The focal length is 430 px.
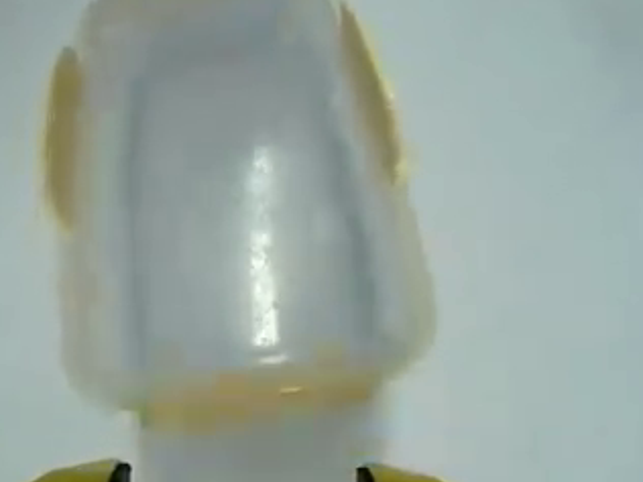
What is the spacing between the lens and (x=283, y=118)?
217mm

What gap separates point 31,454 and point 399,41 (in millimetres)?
305

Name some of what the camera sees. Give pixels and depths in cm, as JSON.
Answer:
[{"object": "container", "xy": [237, 182], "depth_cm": 20.3}]

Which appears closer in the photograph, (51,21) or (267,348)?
(267,348)

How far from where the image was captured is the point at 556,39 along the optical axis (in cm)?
27.2

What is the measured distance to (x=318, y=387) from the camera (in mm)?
177

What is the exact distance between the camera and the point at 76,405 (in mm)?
160

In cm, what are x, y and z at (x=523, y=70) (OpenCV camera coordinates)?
(14.1, -11.5, 25.3)

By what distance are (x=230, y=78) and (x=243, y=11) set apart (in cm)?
5.9

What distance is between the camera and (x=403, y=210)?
0.680 ft

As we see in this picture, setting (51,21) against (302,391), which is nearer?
(302,391)

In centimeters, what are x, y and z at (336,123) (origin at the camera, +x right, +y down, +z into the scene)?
(0.9, -6.1, 21.9)

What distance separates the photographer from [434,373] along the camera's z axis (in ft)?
0.603

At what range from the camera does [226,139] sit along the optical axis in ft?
0.689

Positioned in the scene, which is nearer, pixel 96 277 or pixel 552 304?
pixel 96 277

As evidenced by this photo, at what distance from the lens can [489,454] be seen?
0.174 m

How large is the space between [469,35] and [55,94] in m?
0.266

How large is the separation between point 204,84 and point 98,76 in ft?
0.221
